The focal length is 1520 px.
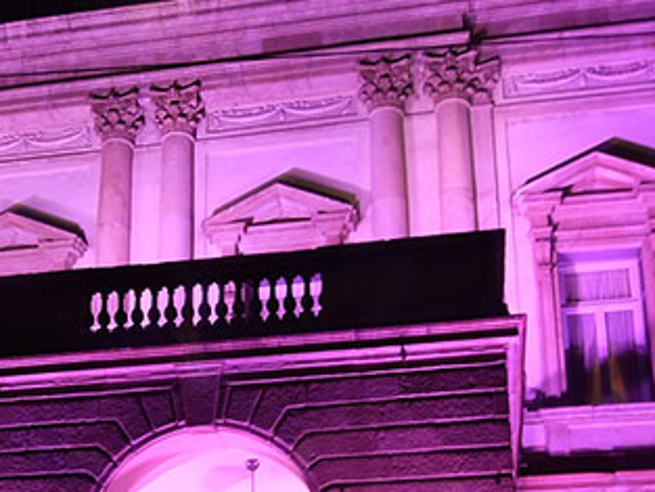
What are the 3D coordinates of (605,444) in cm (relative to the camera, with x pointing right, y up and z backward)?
(366, -263, -2021)

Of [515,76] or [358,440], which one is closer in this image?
[358,440]

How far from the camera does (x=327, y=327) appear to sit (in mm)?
14324

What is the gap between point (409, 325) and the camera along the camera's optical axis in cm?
1398

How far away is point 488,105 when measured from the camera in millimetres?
23374

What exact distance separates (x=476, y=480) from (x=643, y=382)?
8496mm

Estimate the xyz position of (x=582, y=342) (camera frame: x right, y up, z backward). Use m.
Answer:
(3.63, -1.39, -21.91)

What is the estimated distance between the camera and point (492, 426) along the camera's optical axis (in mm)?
13642

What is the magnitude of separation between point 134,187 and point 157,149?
0.71m

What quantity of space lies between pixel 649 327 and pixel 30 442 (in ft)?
34.1

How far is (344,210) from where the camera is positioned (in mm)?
22456

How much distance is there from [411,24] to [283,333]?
1024cm

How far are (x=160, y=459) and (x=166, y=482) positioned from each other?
270 cm

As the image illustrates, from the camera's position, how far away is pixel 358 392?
14.1m

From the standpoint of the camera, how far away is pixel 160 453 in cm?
1444

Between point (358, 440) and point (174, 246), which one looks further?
point (174, 246)

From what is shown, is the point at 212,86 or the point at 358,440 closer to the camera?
the point at 358,440

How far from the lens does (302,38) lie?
78.4 ft

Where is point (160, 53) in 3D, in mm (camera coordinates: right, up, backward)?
(-2699, 3076, -24292)

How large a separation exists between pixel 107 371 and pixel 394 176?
8897mm

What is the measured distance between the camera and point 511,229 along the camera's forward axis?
22.4m
